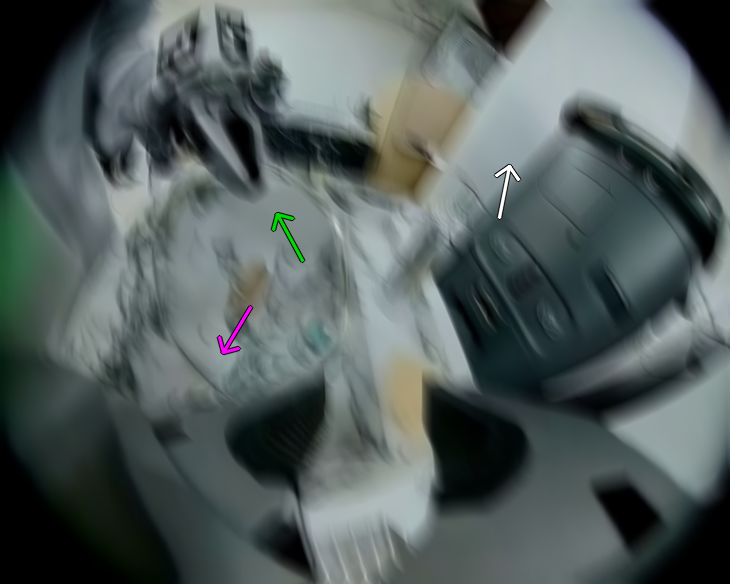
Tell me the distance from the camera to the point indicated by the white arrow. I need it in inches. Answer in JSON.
{"answer_in": 19}
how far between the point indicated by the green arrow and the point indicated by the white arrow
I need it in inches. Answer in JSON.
{"answer_in": 33}
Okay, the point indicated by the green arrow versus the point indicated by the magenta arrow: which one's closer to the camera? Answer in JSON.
{"answer": "point indicated by the magenta arrow"}
